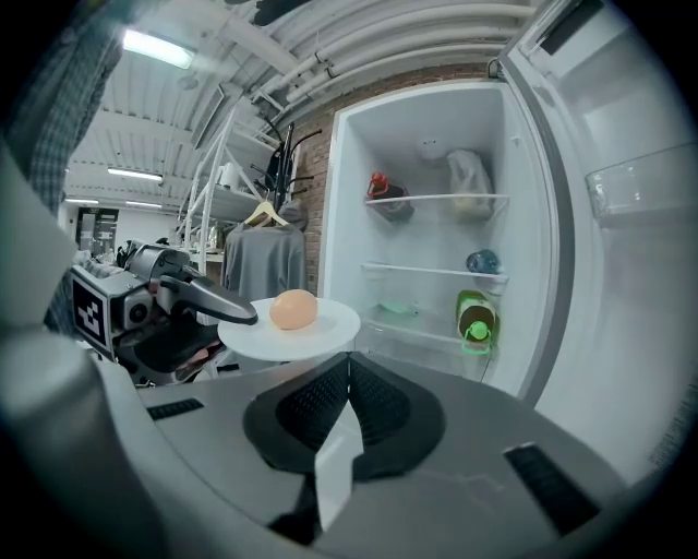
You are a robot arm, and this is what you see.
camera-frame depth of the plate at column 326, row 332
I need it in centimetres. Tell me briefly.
About 16.8cm from the camera.
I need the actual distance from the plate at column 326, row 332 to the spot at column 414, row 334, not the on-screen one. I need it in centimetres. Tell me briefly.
Straight line: 34.5cm.
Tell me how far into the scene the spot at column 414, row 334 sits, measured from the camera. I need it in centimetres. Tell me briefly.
Approximately 42.7cm.
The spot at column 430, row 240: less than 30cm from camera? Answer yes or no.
no
